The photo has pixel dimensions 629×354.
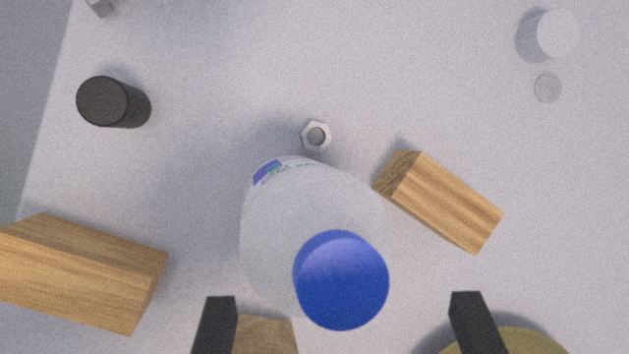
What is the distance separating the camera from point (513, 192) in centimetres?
32.0

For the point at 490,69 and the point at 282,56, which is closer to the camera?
the point at 282,56

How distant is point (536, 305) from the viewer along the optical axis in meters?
0.332

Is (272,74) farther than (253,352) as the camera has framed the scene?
Yes

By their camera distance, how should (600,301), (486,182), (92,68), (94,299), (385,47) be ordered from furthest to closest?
(600,301) → (486,182) → (385,47) → (92,68) → (94,299)

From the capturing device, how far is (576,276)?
336 millimetres

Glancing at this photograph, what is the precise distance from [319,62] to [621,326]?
1.075 ft

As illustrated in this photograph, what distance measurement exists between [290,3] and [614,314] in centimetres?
35.5

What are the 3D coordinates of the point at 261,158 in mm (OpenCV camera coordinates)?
(-36, -12, 288)

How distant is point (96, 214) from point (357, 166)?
17.8 cm

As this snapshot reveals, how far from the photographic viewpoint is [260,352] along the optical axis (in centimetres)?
24.8

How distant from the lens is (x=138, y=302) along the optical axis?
233mm

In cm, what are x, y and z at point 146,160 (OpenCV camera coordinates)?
(-11.0, -1.1, 27.6)

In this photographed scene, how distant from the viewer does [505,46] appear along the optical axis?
0.307m

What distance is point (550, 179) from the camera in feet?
1.062

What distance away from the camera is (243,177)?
28.7cm

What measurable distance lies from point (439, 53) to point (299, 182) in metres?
0.185
